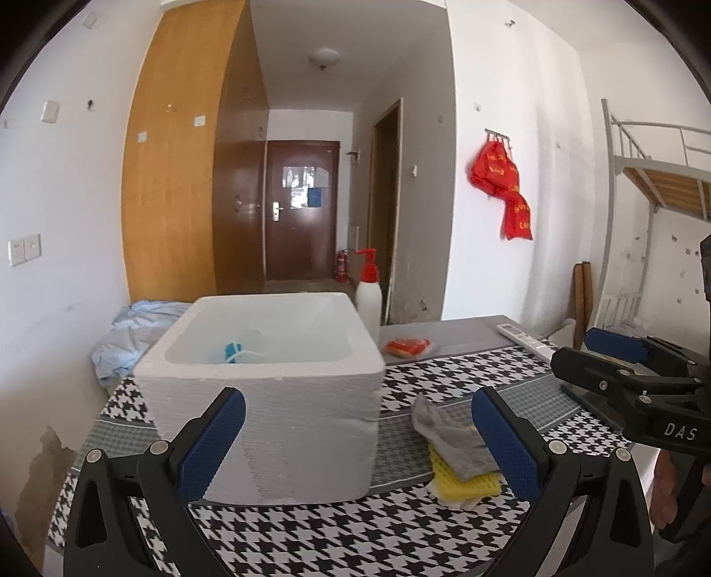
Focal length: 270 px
**Question:** I want to know how far the spot at (313,494) is from the camera. Answer in a sentence.
**Answer:** The camera sees the spot at (313,494) at a depth of 0.21 m.

**Question:** Report the depth value at the spot at (289,126). Answer in a sentence.
**Answer:** Relative to the camera, the spot at (289,126) sits at a depth of 3.14 m.

**Question:** Which object has the greater depth, the spot at (313,103) or the spot at (492,272)? Answer in a sentence.
**Answer:** Between the spot at (313,103) and the spot at (492,272), the more distant from the lens is the spot at (313,103).

**Question:** The spot at (509,98) — depth? Answer in a sentence.
**Answer:** In camera coordinates, the spot at (509,98) has a depth of 1.16 m.

**Question:** For the log: distance between the spot at (313,103) and the spot at (509,98)? Answer in a sentence.
**Answer:** Between the spot at (313,103) and the spot at (509,98), the distance is 2.74 m.

**Question:** Compute the depth of the spot at (361,452) in camera coordinates. Answer in a sentence.
**Answer:** The distance from the camera to the spot at (361,452) comes out to 0.20 m.

